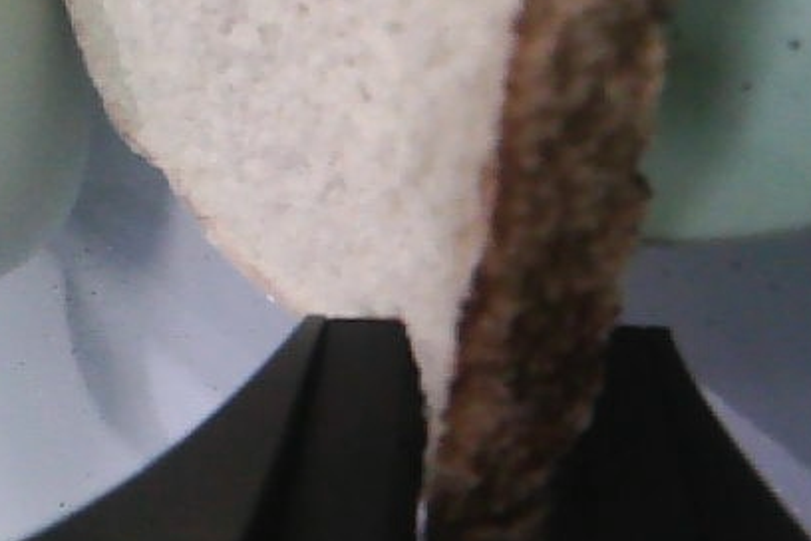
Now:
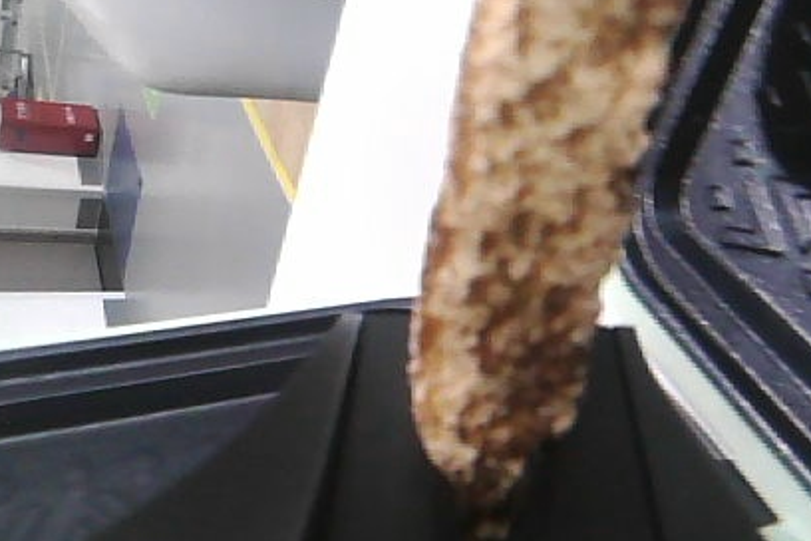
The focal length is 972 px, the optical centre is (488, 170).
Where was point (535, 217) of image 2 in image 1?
moved
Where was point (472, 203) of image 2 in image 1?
moved
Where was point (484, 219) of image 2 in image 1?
moved
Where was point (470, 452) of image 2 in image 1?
moved
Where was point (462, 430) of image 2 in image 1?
moved
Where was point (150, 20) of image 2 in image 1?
out of view
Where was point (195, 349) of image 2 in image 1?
out of view
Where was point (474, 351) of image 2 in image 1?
moved
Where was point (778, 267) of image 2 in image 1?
out of view
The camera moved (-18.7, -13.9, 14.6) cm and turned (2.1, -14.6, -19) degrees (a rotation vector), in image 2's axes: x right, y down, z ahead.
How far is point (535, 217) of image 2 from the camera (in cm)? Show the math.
In image 1: it moved, so can't triangulate
Depth by eye ≈ 7.5 cm
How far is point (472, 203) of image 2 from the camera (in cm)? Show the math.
In image 1: it moved, so can't triangulate
Depth by eye ≈ 7.5 cm
